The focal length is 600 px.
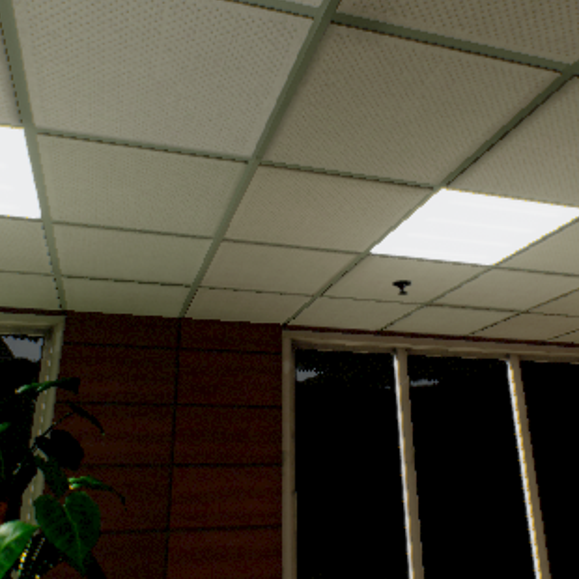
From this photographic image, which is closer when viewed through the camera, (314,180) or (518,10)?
(518,10)

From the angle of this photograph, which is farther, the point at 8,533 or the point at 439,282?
the point at 439,282

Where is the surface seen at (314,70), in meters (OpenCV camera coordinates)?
(0.10, -0.83, 2.20)

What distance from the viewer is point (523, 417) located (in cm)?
645

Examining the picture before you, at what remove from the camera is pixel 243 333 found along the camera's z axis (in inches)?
225

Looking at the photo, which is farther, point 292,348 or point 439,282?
point 292,348

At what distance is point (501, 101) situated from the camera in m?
2.39

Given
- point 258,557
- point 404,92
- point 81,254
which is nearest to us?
point 404,92

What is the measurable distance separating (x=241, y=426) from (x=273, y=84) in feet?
12.4

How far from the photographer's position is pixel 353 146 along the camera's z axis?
2718 mm

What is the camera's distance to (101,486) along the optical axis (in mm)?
4318

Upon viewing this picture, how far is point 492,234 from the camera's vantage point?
3725 millimetres

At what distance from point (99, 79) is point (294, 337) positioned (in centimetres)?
387

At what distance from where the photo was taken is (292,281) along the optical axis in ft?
15.0

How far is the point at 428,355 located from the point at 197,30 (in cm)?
502

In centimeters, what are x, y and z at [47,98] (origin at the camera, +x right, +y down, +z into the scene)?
(-96, -77, 236)

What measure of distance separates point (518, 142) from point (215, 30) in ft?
4.90

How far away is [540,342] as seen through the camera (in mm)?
6665

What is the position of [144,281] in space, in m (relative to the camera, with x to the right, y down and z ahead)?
(-1.09, -0.08, 4.54)

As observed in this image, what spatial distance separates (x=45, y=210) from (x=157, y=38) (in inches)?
66.1

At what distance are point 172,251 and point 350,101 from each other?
1.94 meters

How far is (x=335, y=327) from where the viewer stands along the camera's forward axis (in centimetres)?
601

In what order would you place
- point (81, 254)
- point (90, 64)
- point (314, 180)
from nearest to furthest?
1. point (90, 64)
2. point (314, 180)
3. point (81, 254)
